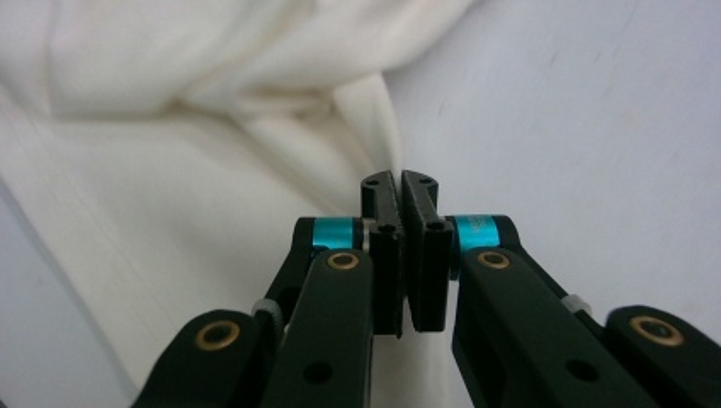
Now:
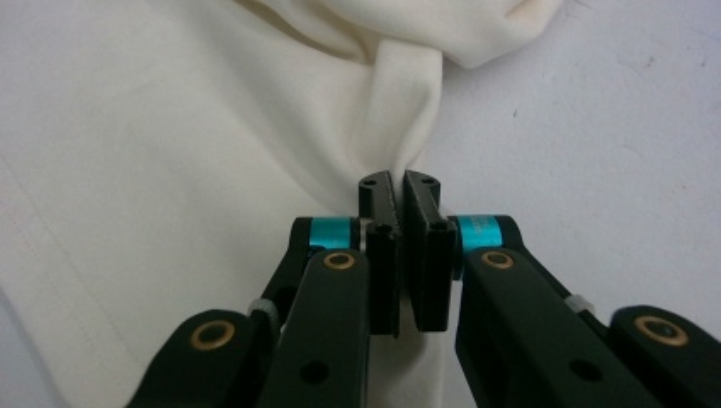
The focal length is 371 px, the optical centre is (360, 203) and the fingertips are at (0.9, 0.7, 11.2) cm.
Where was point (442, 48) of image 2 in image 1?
[380, 68]
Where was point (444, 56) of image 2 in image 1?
[383, 73]
